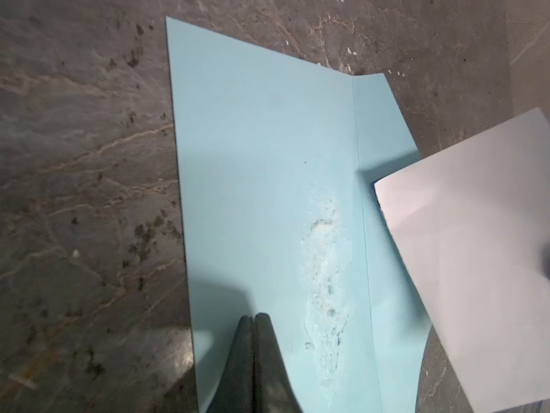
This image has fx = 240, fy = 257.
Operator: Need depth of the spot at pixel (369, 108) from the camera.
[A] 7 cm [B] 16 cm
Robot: B
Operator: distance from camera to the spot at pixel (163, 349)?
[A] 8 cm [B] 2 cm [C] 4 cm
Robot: A
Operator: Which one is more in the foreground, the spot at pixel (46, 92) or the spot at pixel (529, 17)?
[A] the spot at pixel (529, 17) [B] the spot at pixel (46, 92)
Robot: B
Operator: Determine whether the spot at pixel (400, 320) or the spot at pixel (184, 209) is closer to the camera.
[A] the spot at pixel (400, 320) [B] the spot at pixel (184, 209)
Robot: B
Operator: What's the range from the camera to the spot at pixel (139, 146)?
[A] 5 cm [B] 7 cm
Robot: B
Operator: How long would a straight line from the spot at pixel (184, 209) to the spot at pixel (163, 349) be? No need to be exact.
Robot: 4 cm
